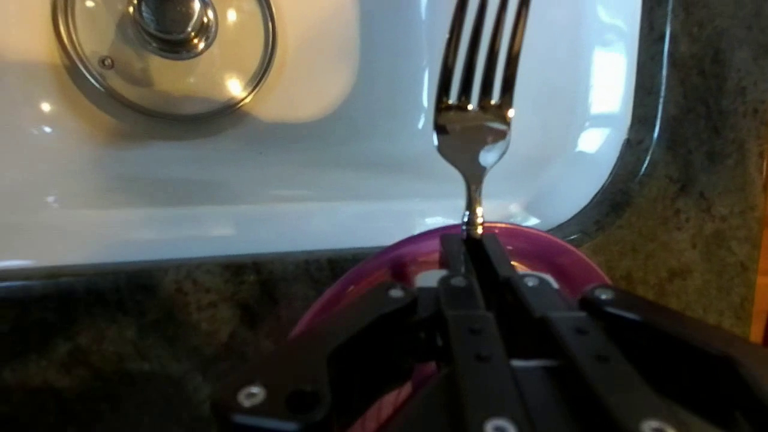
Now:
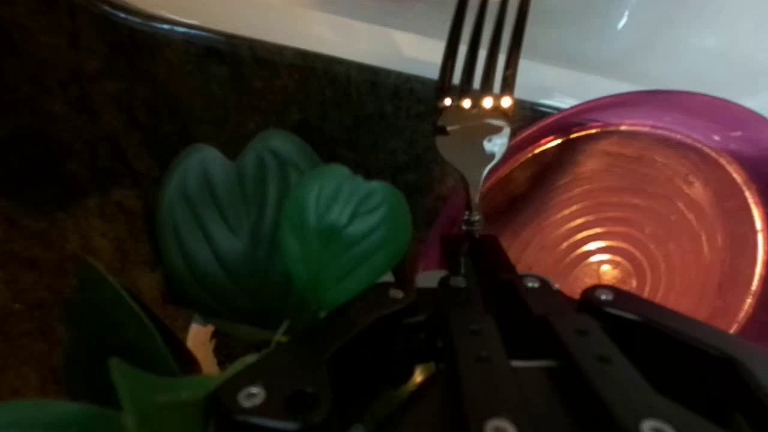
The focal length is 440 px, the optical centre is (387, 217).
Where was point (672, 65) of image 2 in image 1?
hidden
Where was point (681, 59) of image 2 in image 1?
hidden
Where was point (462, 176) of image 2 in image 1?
moved
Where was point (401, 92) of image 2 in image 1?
[189, 283]
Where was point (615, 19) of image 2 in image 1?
[416, 119]
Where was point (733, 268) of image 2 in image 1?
hidden
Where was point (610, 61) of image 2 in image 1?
[422, 156]
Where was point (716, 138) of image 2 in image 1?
hidden
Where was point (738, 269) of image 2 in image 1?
hidden
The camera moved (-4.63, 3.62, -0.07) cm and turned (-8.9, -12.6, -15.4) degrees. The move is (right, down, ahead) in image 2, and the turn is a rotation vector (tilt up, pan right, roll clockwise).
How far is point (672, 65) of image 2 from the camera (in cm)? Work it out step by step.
Same point in image 1: hidden, so can't triangulate
Estimated depth ≈ 33.6 cm
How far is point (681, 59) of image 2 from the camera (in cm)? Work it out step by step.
Same point in image 1: hidden, so can't triangulate
Estimated depth ≈ 33.4 cm
